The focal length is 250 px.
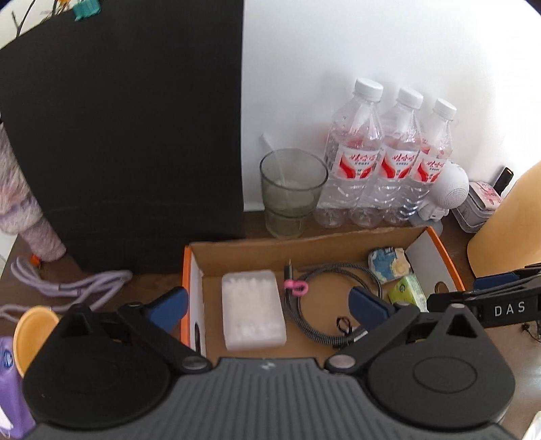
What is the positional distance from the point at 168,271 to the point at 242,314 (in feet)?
0.43

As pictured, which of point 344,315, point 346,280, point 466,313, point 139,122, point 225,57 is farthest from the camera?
point 346,280

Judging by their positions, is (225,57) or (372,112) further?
(372,112)

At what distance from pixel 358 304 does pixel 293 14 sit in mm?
272

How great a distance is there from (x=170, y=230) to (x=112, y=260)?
0.12 meters

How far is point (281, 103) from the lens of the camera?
0.28 m

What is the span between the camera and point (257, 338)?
9.61 inches

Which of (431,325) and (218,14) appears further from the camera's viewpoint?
(218,14)

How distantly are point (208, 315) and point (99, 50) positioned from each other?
0.29 m

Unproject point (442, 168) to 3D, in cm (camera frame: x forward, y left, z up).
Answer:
(30.8, -26.0, 8.8)

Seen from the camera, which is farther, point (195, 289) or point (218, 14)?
point (195, 289)

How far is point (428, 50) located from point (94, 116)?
1.239 feet

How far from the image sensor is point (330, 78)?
256 mm

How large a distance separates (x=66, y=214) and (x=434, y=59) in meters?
0.50

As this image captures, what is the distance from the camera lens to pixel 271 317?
0.26 metres

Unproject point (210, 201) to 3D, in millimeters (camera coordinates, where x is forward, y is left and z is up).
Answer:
(237, 57, 24)

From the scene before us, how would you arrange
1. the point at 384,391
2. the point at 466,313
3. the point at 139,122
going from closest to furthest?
1. the point at 384,391
2. the point at 466,313
3. the point at 139,122

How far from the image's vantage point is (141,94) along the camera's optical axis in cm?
15.0

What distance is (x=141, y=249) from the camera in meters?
0.28

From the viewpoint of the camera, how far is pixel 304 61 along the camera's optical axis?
9.42 inches

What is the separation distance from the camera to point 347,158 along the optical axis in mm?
286

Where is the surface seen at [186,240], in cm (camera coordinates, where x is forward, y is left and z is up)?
(27.9, 9.5, -1.5)

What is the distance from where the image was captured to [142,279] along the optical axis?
311 mm
